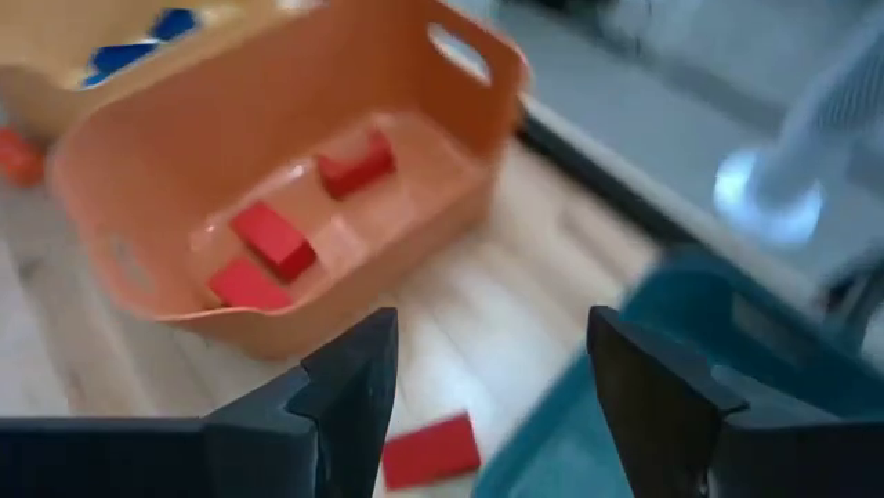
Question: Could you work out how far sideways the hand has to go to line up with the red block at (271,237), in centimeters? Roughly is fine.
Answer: left 14 centimeters

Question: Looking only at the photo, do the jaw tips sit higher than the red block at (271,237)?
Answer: no

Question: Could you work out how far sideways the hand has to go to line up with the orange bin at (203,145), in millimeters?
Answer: left 202 millimeters

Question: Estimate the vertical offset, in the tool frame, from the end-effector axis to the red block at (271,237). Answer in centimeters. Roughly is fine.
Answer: down 5 centimeters

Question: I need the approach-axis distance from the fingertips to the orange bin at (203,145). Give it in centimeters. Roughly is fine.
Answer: 26 centimeters

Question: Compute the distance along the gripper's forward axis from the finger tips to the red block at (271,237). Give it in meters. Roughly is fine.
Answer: 0.22 meters

